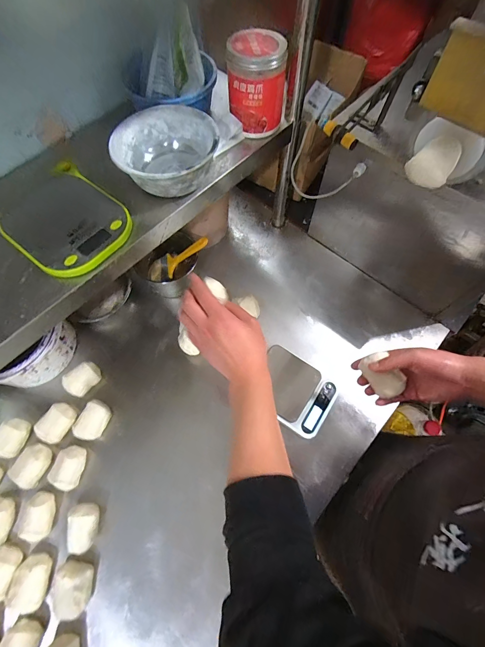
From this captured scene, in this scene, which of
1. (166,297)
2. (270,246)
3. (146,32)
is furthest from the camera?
(270,246)

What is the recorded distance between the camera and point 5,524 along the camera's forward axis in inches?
21.96

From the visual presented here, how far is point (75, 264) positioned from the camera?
17.00 inches

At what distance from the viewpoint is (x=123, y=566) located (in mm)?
546

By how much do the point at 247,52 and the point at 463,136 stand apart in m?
0.332

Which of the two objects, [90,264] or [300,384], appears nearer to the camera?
[90,264]

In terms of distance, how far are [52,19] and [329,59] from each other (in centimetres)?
62.7

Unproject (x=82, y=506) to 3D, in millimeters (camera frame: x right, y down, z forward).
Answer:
(-302, 345, 567)

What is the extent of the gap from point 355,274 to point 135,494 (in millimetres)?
719

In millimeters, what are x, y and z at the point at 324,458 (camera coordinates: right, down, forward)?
(167, 274, 610)

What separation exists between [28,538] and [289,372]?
0.568 metres

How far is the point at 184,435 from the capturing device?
2.106 feet

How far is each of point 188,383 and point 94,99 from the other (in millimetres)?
568

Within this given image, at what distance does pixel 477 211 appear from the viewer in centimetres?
48.5

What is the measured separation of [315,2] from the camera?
1.337 feet

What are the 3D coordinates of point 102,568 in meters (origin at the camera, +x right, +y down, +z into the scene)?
(-0.251, 0.441, 0.539)

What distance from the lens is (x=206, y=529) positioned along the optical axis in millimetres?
562

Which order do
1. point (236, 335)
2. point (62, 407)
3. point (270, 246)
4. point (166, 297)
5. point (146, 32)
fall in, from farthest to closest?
point (270, 246) → point (166, 297) → point (62, 407) → point (146, 32) → point (236, 335)

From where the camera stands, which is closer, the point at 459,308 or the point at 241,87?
the point at 241,87

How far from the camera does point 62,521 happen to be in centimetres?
57.8

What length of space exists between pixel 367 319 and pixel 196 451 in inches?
19.72

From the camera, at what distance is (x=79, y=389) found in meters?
0.640
